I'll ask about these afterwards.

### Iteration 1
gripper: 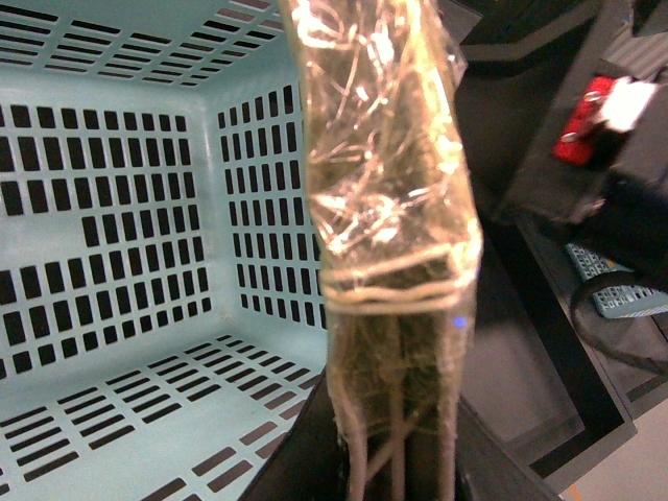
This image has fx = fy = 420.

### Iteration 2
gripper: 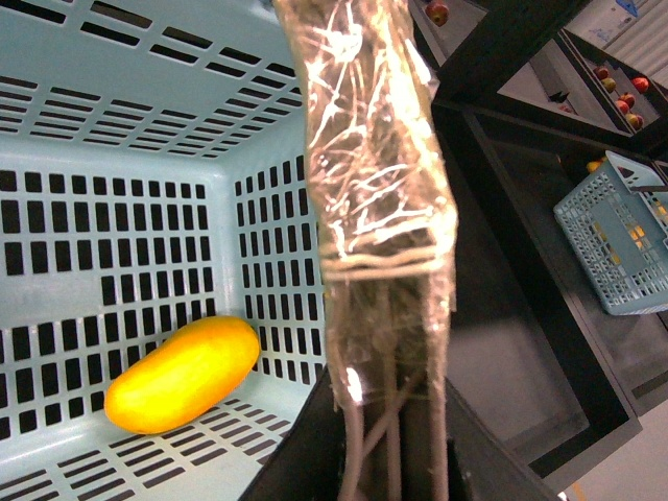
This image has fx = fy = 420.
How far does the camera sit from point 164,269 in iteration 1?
Point 164,269 in iteration 1 sits 13 in from the camera.

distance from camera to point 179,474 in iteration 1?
The estimated depth of point 179,474 in iteration 1 from the camera is 8 in.

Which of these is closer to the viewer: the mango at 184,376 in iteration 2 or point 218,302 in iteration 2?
Out of the mango at 184,376 in iteration 2 and point 218,302 in iteration 2, closest to the camera is the mango at 184,376 in iteration 2.

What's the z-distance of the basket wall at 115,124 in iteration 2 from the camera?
From the lens, the basket wall at 115,124 in iteration 2 is about 10 in away.

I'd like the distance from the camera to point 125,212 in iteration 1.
Relative to the camera, point 125,212 in iteration 1 sits at a depth of 12 in.

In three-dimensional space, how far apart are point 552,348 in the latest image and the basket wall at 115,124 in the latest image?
The vector from point 552,348 in the latest image to the basket wall at 115,124 in the latest image has a length of 38 in.

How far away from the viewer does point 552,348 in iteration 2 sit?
The photo places point 552,348 in iteration 2 at a depth of 37 in.

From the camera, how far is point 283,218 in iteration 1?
Point 283,218 in iteration 1 has a depth from the camera of 12 in.

